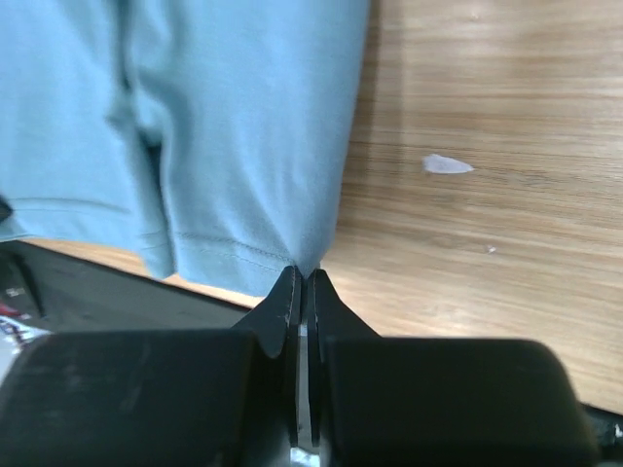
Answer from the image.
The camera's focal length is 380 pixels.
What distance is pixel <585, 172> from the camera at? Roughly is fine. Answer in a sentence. The camera is 115 millimetres from pixel <585, 172>.
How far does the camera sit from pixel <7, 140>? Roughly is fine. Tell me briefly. Estimated at 221 millimetres.
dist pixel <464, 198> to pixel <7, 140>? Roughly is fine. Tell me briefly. Just about 252 millimetres.
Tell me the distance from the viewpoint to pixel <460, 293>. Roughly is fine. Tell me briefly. 153 millimetres.
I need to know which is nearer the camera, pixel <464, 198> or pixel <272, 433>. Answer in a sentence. Pixel <272, 433> is nearer.
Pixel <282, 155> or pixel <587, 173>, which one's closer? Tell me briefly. Should be pixel <587, 173>.
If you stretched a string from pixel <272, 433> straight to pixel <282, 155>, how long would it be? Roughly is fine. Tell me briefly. About 112 millimetres, straight-line.
